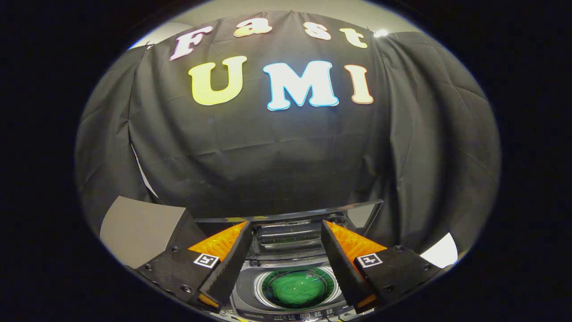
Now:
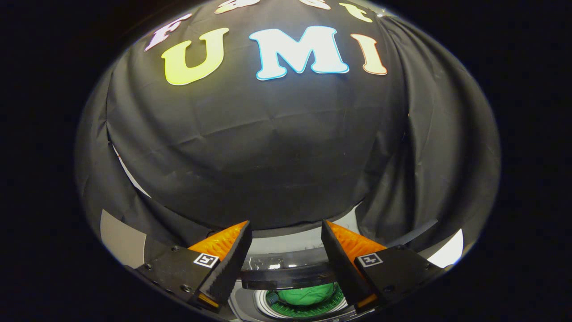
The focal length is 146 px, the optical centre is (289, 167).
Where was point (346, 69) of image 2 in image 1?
[337, 102]
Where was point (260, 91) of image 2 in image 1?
[269, 119]
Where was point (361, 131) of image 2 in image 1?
[349, 153]
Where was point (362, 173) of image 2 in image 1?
[351, 190]
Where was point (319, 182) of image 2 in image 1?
[313, 197]
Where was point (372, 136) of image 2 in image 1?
[359, 157]
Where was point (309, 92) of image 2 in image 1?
[307, 122]
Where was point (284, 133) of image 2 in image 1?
[286, 153]
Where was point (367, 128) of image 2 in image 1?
[354, 151]
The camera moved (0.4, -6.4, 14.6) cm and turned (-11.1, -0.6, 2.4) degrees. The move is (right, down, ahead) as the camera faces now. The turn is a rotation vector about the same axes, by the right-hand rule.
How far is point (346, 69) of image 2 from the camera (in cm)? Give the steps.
Match in image 1: (337, 102)
Lens distortion: too large to triangulate
Depth by eye ~ 45.1 cm
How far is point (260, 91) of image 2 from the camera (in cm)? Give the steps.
Match in image 1: (269, 119)
Lens distortion: too large to triangulate
Depth by eye ~ 48.5 cm
